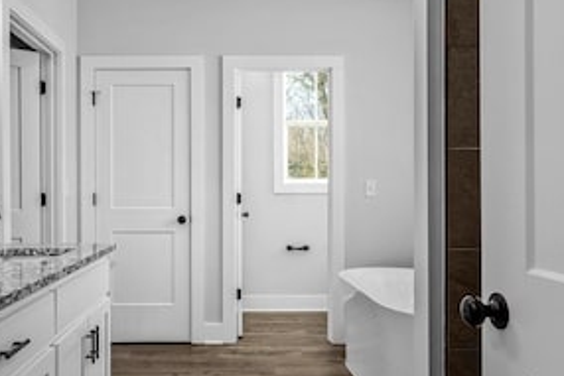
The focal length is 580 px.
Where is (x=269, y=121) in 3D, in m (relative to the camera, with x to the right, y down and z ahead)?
(-0.15, -0.64, 5.55)

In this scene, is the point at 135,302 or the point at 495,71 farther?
the point at 135,302

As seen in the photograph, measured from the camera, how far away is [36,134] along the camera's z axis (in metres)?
3.56

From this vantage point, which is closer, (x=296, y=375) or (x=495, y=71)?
(x=495, y=71)

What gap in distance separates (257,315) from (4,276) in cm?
387

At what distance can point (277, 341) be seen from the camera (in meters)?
4.29

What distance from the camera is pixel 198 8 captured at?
4.22 metres

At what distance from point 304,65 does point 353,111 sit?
0.50 meters

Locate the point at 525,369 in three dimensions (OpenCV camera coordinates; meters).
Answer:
(0.40, 0.31, 1.02)

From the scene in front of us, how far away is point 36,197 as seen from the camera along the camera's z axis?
350 centimetres

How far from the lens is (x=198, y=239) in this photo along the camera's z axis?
4.16 metres

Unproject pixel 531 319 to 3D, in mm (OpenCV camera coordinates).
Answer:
(401, 218, 1004)

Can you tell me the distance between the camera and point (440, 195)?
5.81 ft

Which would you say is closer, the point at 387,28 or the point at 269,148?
the point at 387,28

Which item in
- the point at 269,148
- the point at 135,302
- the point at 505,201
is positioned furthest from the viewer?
the point at 269,148

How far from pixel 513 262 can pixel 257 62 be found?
11.3 ft

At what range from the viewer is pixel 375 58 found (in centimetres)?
443

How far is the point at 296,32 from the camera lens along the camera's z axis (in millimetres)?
4350

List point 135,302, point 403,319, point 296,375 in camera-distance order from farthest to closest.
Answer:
point 135,302, point 296,375, point 403,319

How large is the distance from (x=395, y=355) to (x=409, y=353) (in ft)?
0.27

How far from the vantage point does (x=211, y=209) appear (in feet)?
13.9

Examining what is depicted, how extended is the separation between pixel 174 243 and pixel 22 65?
161 cm

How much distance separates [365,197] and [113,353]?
215 cm
